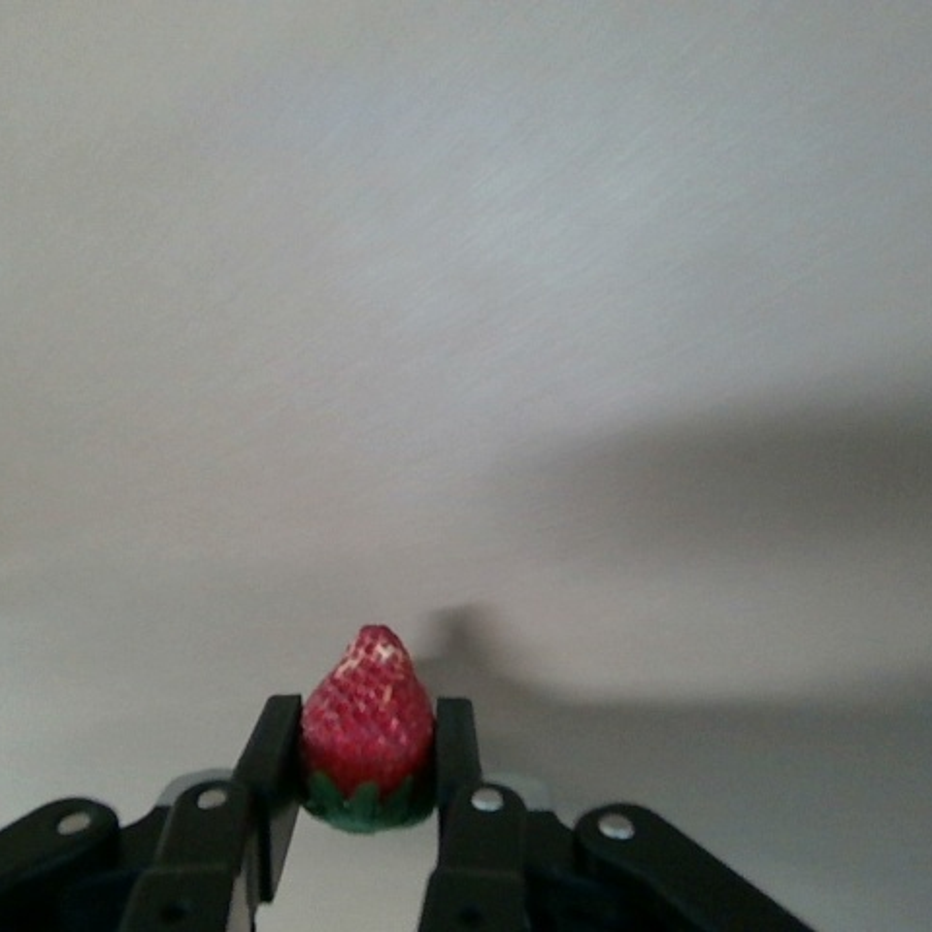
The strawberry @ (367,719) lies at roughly 14.3 centimeters from the camera.
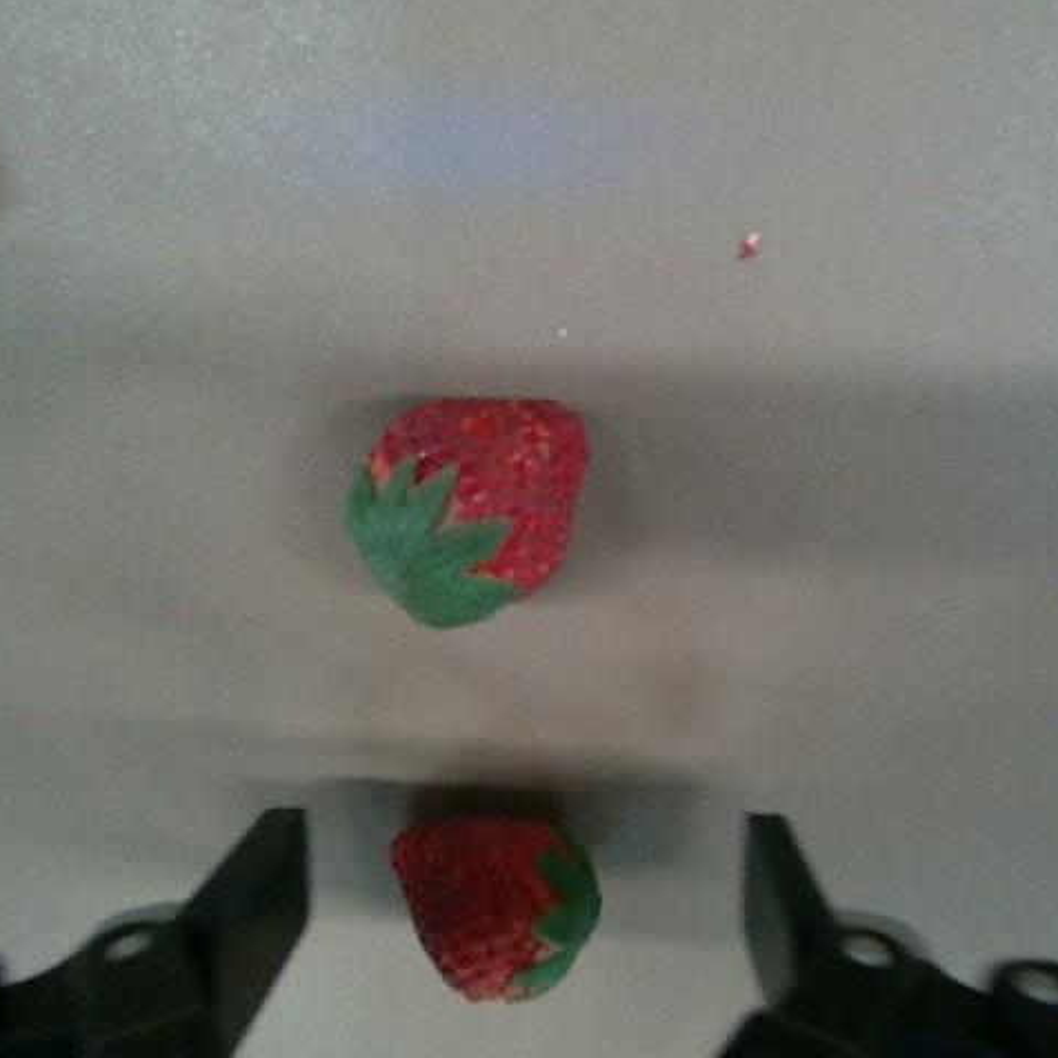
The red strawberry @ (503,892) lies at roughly 14.8 centimeters from the camera.
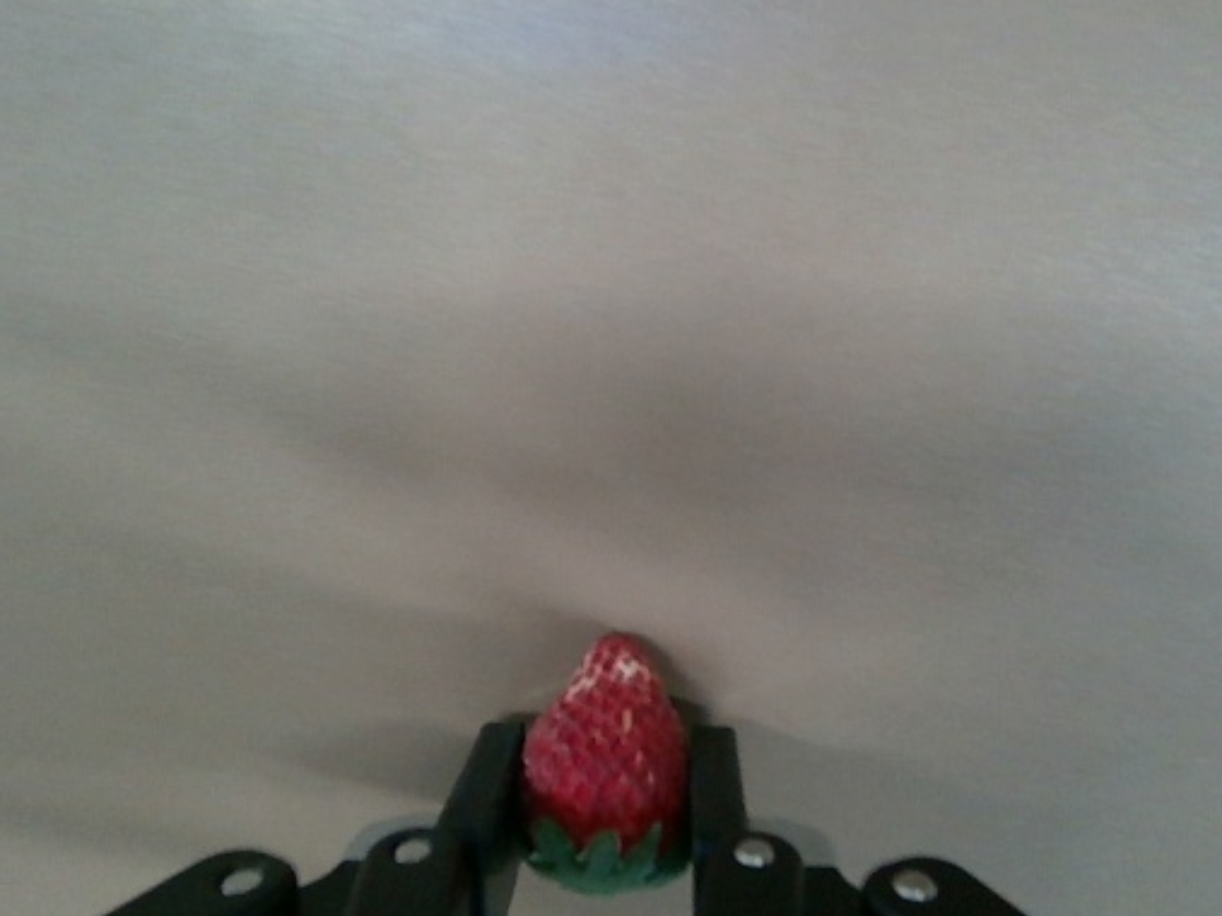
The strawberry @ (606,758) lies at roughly 14.1 centimeters from the camera.
